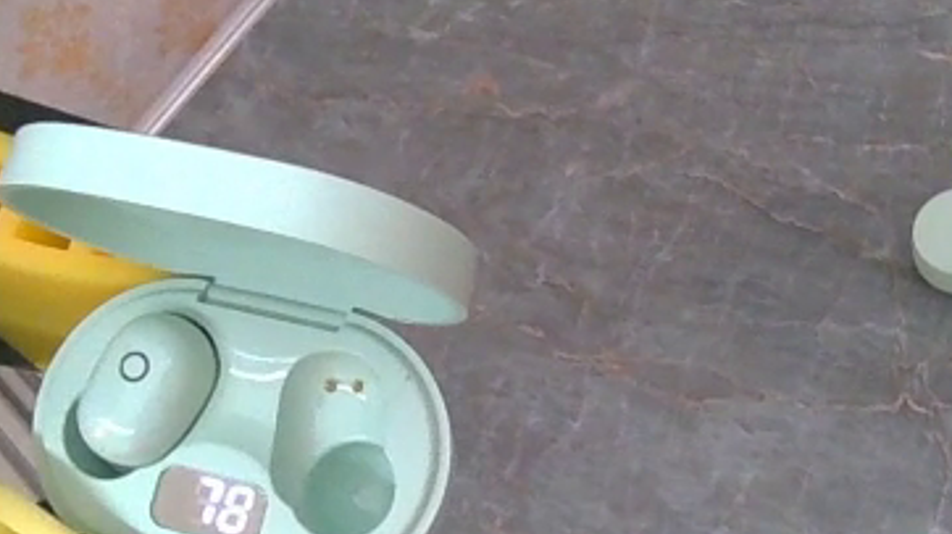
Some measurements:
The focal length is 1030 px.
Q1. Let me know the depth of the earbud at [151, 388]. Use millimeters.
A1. 139mm

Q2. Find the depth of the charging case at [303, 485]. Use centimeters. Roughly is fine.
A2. 14cm

